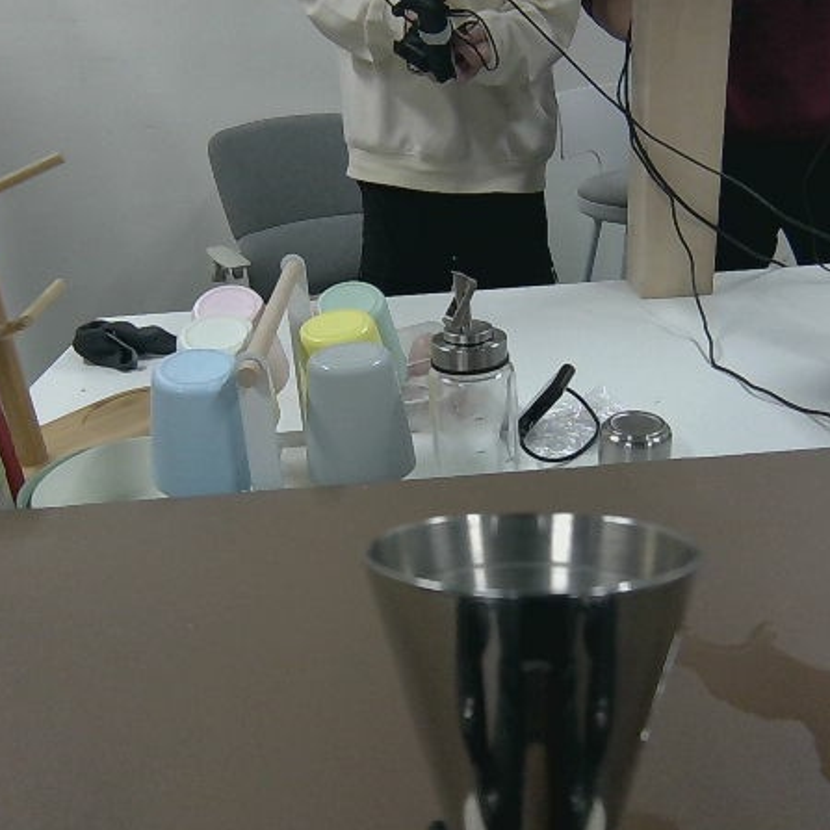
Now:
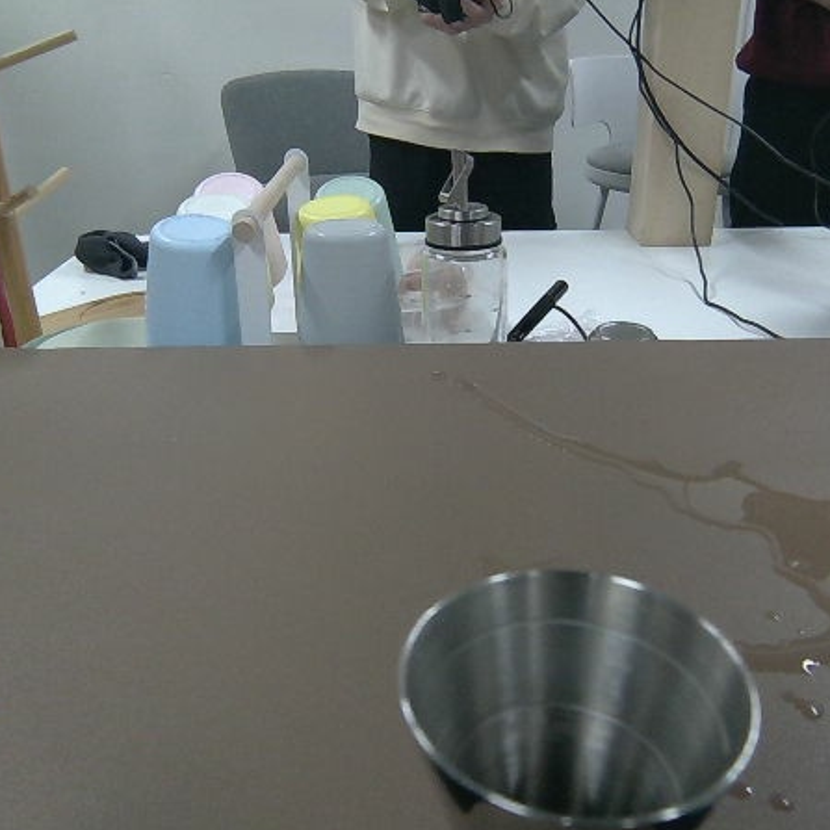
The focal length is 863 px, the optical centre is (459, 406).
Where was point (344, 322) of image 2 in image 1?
[354, 453]
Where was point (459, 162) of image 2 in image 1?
[461, 283]
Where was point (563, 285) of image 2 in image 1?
[569, 368]
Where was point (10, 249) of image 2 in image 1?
[7, 370]
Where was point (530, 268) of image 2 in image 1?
[533, 335]
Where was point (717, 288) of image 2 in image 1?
[723, 347]
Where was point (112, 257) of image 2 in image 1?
[111, 349]
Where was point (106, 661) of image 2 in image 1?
out of view
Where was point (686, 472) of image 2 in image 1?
[720, 641]
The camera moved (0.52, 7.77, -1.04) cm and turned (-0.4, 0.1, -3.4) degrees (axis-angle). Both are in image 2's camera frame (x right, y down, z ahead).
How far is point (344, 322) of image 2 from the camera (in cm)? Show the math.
Same point in image 1: (354, 453)
Lens distortion: small
With the camera's turn undone = (354, 453) rotated by (0.4, -0.1, 3.4) degrees = (350, 441)
Parallax in y = 441 - 322 = 119 px
Pixels from centre = 441 - 406 = 35 px
Depth = (focal length * move down - pixels from centre * move ahead) / parallax = (863 * 7.77 - 35 * (-1.04)) / 119 = (6705.51 - (-36.4)) / 119 = 6741.91 / 119 = 56.7 cm
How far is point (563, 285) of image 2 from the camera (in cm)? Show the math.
Same point in image 1: (569, 368)
Lens distortion: small
With the camera's turn undone = (569, 368) rotated by (0.4, -0.1, 3.4) degrees = (570, 369)
Parallax in y = 369 - 285 = 84 px
Pixels from centre = 369 - 406 = -37 px
Depth = (focal length * move down - pixels from centre * move ahead) / parallax = (863 * 7.77 - (-37) * (-1.04)) / 84 = (6705.51 - 38.48) / 84 = 6667.03 / 84 = 79.4 cm
